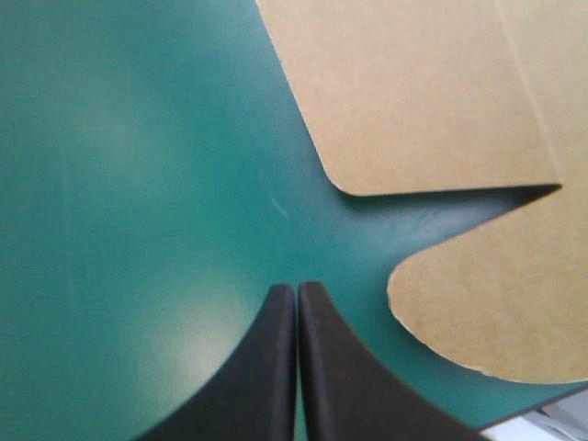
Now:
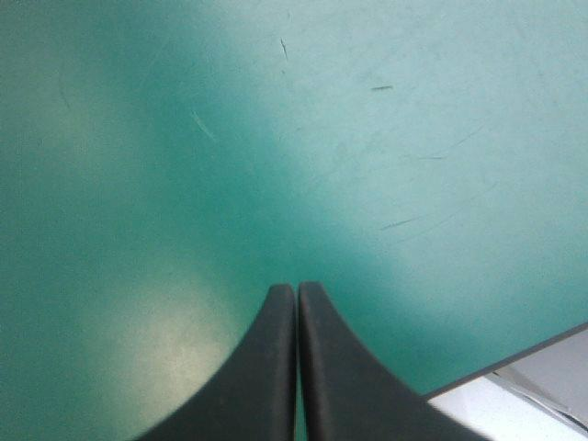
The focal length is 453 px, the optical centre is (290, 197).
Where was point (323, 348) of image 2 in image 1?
on the gripper
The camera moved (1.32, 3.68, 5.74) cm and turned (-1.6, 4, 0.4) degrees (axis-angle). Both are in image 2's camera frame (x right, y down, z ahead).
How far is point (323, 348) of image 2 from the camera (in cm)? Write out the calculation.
In image 1: it moves with the camera, so can't triangulate
Depth by eye: about 8.4 cm
